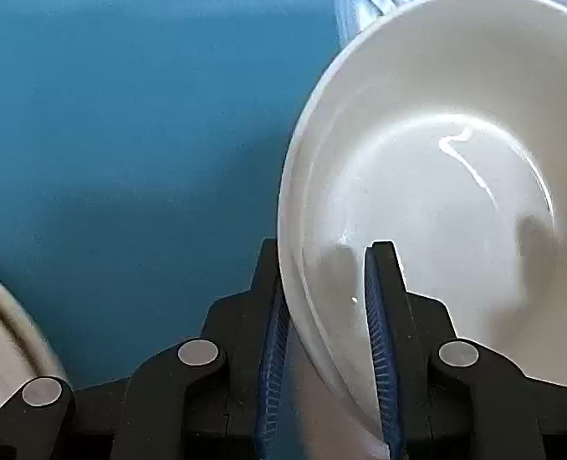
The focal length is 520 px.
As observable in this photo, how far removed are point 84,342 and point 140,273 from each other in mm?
41

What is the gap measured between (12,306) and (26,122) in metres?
0.090

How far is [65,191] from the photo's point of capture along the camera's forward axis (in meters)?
0.224

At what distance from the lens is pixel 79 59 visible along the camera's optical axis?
0.797 feet

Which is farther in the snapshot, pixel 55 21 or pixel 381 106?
pixel 55 21

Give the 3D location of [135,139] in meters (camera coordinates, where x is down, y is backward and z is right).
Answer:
(-0.042, -0.237, -0.071)

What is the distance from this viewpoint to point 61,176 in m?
0.225

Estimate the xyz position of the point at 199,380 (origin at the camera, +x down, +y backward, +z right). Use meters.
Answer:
(0.024, -0.077, -0.013)

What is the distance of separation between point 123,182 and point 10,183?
0.056 metres

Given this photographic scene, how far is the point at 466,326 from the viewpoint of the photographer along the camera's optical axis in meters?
0.155

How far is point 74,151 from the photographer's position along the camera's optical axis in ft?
0.754

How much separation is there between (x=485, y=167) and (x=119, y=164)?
0.532 feet

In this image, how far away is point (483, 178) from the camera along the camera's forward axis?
6.24 inches

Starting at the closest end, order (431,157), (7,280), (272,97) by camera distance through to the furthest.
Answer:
1. (431,157)
2. (7,280)
3. (272,97)

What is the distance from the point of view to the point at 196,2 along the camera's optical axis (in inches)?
10.61

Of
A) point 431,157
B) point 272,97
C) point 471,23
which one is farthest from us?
point 272,97

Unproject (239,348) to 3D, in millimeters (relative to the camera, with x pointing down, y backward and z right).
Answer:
(21, -87, -8)

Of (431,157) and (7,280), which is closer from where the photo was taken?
(431,157)

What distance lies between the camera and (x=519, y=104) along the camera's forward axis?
0.149 meters

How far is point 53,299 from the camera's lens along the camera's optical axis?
0.212 metres

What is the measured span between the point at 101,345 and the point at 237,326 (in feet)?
0.470

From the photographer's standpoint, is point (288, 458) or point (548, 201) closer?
point (548, 201)

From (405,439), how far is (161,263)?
17.3 cm
